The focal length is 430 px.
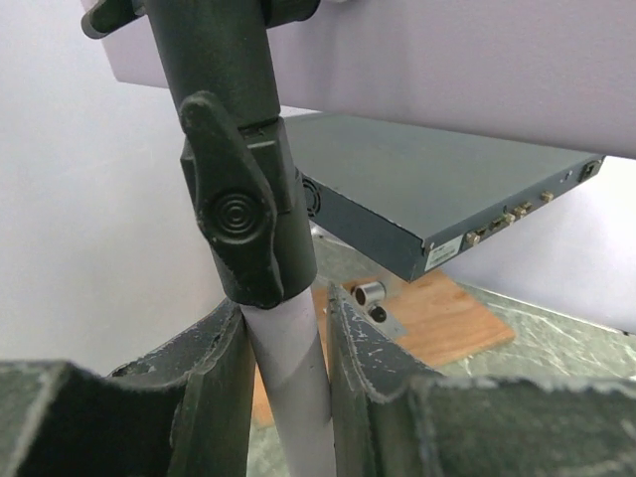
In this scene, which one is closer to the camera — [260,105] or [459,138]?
[260,105]

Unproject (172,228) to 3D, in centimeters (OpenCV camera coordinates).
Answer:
(-18.8, -1.3, 55.3)

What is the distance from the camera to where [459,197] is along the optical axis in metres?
0.390

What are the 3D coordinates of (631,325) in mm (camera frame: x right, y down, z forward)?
(577, 160, 784)

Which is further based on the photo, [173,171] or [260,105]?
[173,171]

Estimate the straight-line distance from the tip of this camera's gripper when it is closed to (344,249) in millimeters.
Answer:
746

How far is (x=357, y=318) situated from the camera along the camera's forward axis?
10.7 cm

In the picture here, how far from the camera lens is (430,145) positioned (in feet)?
1.677

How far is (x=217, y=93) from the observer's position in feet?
0.257

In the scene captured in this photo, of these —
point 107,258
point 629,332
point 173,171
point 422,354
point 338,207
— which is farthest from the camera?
point 629,332

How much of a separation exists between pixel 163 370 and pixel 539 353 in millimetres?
727

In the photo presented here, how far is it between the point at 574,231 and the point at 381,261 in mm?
569

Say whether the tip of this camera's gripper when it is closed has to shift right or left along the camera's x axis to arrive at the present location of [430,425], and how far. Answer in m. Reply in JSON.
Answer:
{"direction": "right", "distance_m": 0.017}

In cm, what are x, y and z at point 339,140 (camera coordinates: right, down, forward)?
(2.5, -11.2, 49.2)

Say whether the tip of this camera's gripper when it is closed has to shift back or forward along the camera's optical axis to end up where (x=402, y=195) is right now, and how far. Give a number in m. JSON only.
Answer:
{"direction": "forward", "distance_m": 0.235}

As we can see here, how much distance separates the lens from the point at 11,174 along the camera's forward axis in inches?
13.88

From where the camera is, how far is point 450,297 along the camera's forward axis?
2.498ft

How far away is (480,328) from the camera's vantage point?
700 millimetres

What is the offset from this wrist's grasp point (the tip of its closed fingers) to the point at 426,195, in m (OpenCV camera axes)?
(0.106, -0.057, 0.240)

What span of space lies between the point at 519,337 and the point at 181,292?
54.2 cm

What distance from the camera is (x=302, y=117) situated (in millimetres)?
556

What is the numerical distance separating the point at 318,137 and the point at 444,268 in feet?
1.684

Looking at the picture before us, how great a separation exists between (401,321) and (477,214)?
1.186 ft

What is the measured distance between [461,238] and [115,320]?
40.0cm

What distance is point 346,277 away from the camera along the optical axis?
0.806 m

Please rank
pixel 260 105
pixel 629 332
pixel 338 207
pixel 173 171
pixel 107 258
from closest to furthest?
pixel 260 105, pixel 338 207, pixel 107 258, pixel 173 171, pixel 629 332

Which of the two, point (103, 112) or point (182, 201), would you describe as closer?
point (103, 112)
